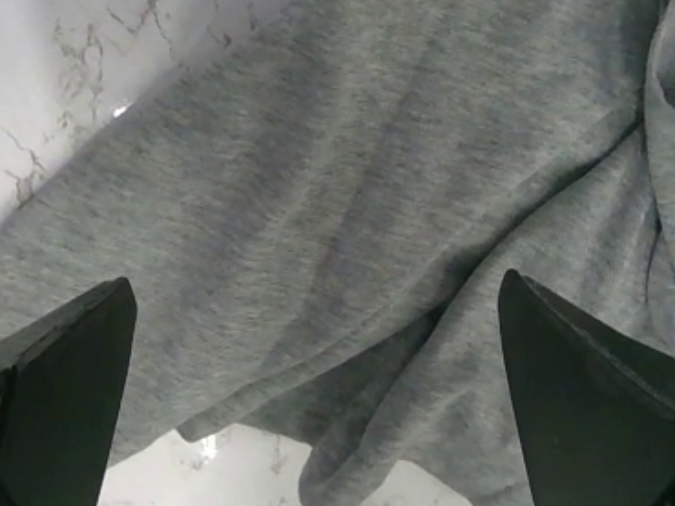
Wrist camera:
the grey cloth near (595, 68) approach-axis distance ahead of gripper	83 mm
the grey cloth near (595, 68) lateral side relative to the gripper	right
